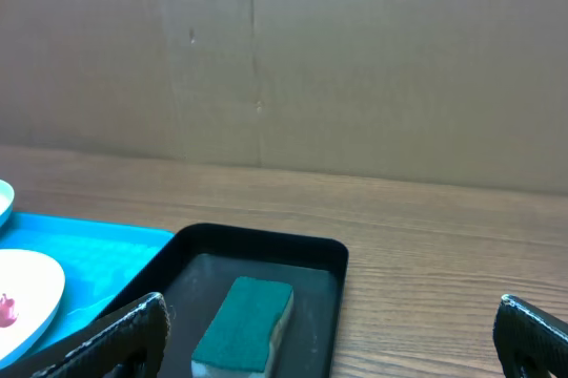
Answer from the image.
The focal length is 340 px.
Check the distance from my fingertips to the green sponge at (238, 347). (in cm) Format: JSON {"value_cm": 19.4}
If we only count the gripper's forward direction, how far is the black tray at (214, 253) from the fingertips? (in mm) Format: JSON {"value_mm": 254}
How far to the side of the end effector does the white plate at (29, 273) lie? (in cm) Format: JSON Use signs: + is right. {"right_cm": -30.1}
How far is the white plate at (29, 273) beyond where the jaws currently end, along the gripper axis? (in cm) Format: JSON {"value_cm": 19.8}
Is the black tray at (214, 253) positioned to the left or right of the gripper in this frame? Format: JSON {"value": "left"}
